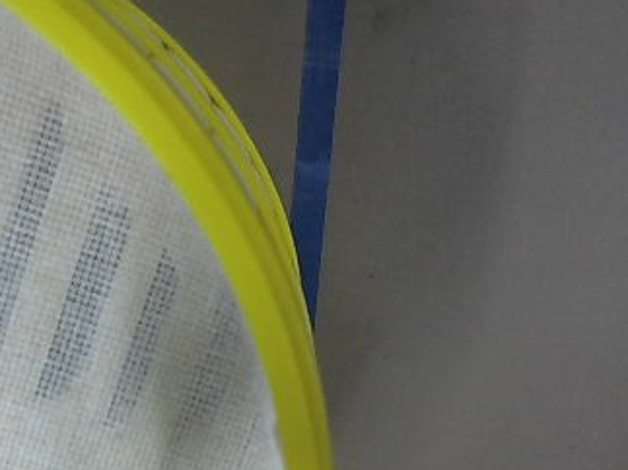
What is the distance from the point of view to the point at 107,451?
17.1 cm

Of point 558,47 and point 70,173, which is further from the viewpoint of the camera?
point 558,47

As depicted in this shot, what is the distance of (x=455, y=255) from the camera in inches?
10.59

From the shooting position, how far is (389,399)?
28.2 cm

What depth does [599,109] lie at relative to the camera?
0.853 ft

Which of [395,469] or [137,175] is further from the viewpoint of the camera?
[395,469]

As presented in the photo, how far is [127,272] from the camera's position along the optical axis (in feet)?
0.567

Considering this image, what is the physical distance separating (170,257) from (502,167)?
123 mm

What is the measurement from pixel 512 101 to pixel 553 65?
1.5cm

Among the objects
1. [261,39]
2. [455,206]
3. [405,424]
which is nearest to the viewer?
[261,39]

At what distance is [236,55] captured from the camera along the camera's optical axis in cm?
24.0

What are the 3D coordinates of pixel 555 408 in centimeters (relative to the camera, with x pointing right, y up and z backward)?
(7.7, -5.6, -29.1)

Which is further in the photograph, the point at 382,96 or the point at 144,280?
the point at 382,96

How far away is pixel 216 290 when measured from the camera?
0.168 m

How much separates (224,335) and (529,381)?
0.155m

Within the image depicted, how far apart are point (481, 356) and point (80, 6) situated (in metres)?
0.176

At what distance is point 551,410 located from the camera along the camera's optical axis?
0.291 metres

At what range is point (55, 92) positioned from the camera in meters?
0.169

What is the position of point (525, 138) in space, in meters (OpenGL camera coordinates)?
(0.061, 0.028, -0.260)

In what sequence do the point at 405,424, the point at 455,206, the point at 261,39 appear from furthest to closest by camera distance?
the point at 405,424 → the point at 455,206 → the point at 261,39

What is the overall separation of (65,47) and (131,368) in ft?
0.193

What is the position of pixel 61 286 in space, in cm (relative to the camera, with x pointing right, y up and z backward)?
(-4.9, -1.0, -17.1)

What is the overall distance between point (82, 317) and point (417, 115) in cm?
12.0
